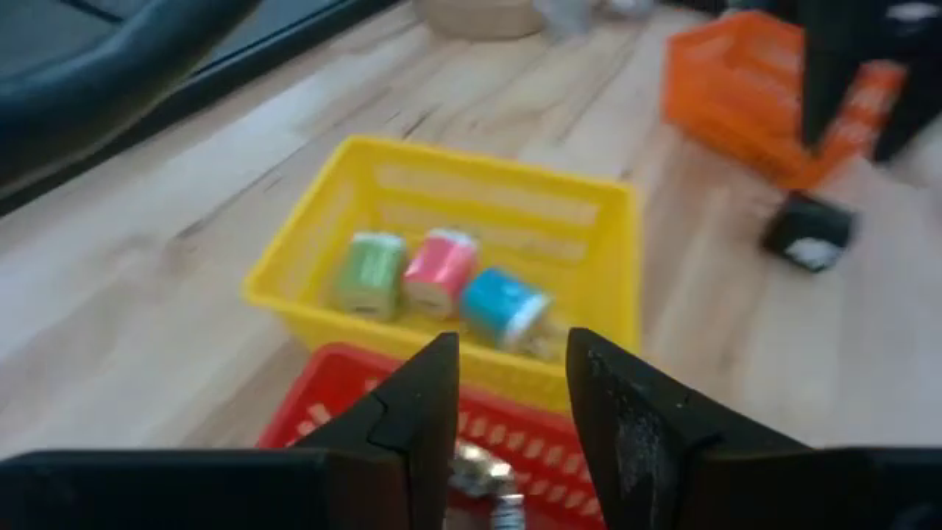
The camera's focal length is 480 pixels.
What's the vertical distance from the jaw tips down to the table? The drop is 11.2cm.
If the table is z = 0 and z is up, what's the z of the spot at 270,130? It's 0.0cm up.
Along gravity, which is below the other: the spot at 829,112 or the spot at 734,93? It's the spot at 734,93.
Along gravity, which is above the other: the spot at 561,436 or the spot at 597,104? It's the spot at 561,436.
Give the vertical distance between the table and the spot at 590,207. It's 4.4cm up.
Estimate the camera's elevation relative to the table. It's 20.8cm up.
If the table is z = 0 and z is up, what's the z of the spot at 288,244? It's 5.3cm up.
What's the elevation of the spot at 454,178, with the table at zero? Its height is 4.6cm.
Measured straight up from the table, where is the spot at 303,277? It's 3.5cm up.
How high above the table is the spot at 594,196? Its height is 5.0cm.
